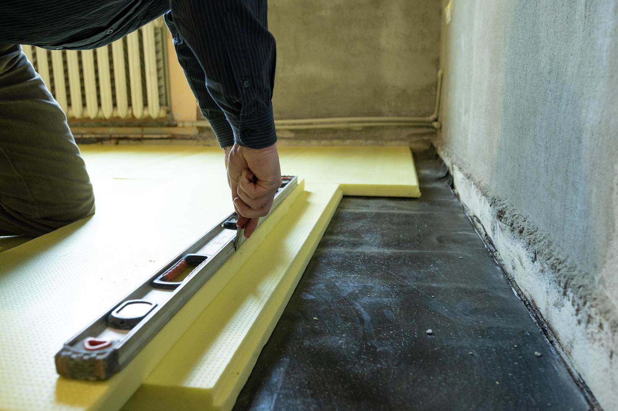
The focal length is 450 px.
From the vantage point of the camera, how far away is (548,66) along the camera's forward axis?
37.6 inches

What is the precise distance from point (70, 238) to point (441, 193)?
1507 millimetres

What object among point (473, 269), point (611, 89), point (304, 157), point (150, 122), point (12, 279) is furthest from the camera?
point (150, 122)

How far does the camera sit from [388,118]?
3.21 meters

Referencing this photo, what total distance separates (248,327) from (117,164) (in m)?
2.07

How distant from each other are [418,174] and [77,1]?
74.6 inches

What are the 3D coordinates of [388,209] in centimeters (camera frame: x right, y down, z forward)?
(32, 1, 181)

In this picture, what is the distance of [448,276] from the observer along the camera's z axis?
1.16 metres

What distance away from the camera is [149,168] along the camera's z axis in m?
2.46

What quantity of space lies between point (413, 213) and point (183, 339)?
1.13 metres

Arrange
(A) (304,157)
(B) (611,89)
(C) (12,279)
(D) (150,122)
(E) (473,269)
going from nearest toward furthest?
(B) (611,89) → (C) (12,279) → (E) (473,269) → (A) (304,157) → (D) (150,122)

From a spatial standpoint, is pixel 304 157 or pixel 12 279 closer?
pixel 12 279

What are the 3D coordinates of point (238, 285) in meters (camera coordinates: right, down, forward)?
(-0.16, 0.18, 1.04)

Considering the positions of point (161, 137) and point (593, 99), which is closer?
point (593, 99)

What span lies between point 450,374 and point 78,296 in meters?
0.73

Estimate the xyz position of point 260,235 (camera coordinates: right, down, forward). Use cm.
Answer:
(-14, 8, 129)

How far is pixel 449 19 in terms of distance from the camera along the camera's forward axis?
2.69 m

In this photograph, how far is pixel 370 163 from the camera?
2514 mm

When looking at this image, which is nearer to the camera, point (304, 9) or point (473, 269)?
point (473, 269)

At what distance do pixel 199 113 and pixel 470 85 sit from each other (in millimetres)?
2245

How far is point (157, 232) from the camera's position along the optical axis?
1.32 m

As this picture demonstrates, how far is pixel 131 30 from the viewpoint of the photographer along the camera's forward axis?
1.40 m

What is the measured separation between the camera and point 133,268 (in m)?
1.06
